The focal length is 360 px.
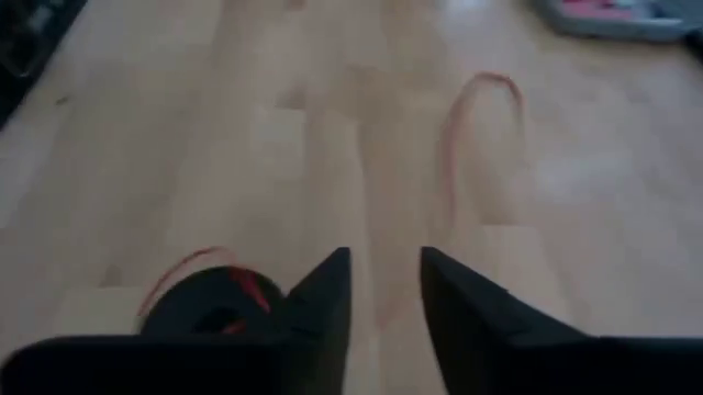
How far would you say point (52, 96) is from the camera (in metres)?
0.26

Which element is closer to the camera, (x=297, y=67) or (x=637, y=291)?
(x=637, y=291)

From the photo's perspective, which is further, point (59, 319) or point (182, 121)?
point (182, 121)

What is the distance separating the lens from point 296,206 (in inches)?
9.65

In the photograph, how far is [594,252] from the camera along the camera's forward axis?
0.26 m

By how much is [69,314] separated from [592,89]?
49.3 cm

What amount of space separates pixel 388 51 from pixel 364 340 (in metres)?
0.28

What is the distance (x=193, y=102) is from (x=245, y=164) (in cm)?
7.5

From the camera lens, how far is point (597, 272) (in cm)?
25.4

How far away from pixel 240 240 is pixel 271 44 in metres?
0.21

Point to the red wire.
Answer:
[455, 117]

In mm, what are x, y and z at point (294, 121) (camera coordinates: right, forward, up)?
(-48, 289, 63)

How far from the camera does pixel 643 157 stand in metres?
0.34

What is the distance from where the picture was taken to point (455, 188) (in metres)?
0.28

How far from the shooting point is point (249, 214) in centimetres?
23.6

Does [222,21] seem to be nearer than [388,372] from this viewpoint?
No

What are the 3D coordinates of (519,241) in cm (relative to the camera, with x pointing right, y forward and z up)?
(11.9, 25.9, -3.1)

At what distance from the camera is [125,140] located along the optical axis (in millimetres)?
252
